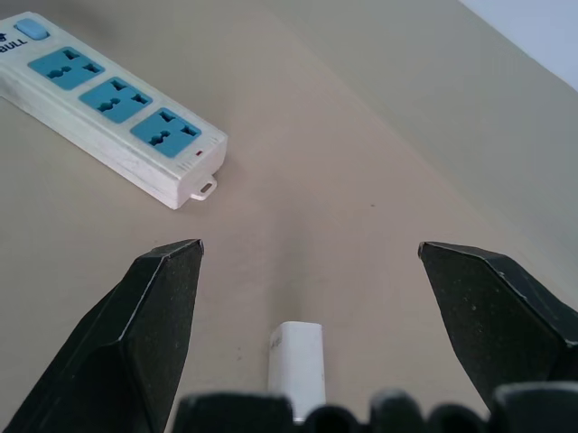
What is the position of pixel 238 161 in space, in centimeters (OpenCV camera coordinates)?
(-3.1, -3.7, 24.5)

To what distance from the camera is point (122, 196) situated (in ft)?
0.677

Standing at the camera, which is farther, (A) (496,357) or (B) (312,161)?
(B) (312,161)

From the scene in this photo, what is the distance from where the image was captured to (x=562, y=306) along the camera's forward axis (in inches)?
2.49

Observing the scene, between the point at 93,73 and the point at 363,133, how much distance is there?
0.676 ft

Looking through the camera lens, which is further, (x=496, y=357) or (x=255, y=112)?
(x=255, y=112)

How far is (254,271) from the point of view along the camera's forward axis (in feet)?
0.685

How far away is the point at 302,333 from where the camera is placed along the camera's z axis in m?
0.175

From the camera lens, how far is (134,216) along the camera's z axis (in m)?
0.203

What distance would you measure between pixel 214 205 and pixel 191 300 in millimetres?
133

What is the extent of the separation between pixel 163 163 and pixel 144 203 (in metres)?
0.034

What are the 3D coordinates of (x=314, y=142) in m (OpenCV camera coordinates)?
(0.024, -0.058, 0.280)

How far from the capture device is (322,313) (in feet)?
0.676

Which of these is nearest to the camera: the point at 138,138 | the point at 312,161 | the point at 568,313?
the point at 568,313

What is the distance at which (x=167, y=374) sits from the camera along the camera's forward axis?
74mm

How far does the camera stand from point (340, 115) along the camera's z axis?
308 mm

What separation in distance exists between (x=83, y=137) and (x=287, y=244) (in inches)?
5.27
